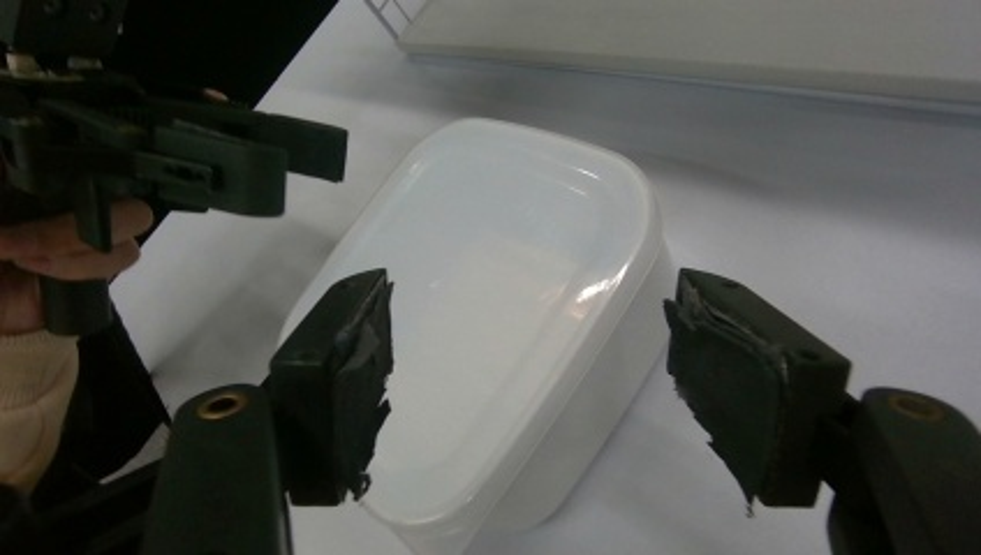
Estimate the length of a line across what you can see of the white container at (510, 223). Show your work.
Real size ≈ 12.2 cm
Edges: (349, 232), (614, 423)
Size in the image = √((614 − 349)² + (423 − 232)²) = 327 px
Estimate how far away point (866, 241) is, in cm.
16.4
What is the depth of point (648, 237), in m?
0.135
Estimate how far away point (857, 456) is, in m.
0.063
